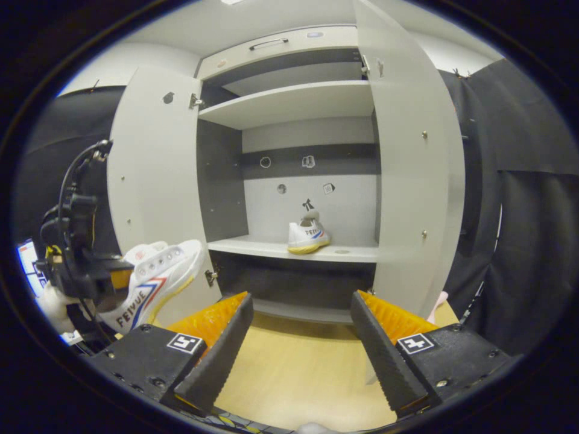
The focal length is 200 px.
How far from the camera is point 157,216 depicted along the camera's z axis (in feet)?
1.186

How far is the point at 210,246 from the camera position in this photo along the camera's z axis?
517mm

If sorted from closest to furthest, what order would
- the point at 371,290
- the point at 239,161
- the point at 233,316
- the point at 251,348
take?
the point at 233,316 → the point at 371,290 → the point at 251,348 → the point at 239,161

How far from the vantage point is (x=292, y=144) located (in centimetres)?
63.5

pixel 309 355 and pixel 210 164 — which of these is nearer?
pixel 309 355

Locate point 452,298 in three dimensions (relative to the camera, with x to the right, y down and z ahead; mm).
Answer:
(969, 548, 740)

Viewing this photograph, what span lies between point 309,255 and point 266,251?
10.8 centimetres

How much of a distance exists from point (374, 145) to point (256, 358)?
2.699 ft

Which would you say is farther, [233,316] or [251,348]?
[251,348]

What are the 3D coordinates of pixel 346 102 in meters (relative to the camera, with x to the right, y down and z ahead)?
(0.148, -0.356, 0.421)

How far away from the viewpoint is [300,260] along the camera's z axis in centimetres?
74.1

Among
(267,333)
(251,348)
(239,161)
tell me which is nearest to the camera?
(251,348)

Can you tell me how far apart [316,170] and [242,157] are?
29.0 cm

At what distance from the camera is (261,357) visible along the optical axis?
406 millimetres

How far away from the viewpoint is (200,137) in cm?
47.8

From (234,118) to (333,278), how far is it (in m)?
0.703

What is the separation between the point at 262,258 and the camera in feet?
2.559

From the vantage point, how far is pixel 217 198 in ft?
1.888

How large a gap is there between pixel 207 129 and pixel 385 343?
65.2 cm

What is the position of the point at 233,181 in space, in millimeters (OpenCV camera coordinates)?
(-201, -145, 656)

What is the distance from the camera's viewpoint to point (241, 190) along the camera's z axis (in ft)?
2.320

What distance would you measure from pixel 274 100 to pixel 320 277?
26.08 inches

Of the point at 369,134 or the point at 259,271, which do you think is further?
the point at 259,271
